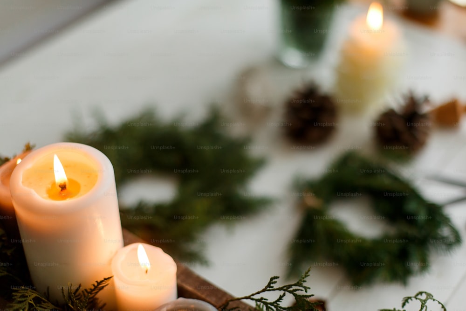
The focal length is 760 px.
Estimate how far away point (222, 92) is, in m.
1.015
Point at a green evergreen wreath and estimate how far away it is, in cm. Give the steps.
Position in the image: (193, 171)
Opposite edges: (78, 127), (250, 214)
Apparent size = sqrt((250 - 78)^2 + (214 - 127)^2) = 193 px
Actual size: about 22.0 cm
Distance = focal length * actual size / apparent size = 760 * 22.0 / 193 = 86.6 cm
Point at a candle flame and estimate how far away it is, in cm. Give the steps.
Position in the image: (59, 173)
Opposite edges: (54, 154), (63, 190)
Apparent size = sqrt((63 - 54)^2 + (190 - 154)^2) = 37 px
Actual size: about 2.3 cm
Distance = focal length * actual size / apparent size = 760 * 2.3 / 37 = 47.2 cm
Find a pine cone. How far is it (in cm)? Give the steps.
Position in the image: (404, 127)
Opposite edges: (381, 146), (426, 100)
Apparent size = sqrt((426 - 381)^2 + (146 - 100)^2) = 64 px
Actual size: about 7.6 cm
Distance = focal length * actual size / apparent size = 760 * 7.6 / 64 = 90.2 cm
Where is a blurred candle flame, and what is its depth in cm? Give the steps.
Position in the image: (143, 258)
Opposite edges: (139, 244), (147, 272)
Apparent size = sqrt((147 - 139)^2 + (272 - 244)^2) = 29 px
Actual size: about 1.9 cm
Distance = focal length * actual size / apparent size = 760 * 1.9 / 29 = 49.8 cm
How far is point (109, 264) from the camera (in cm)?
50.5
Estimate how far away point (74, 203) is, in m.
0.459
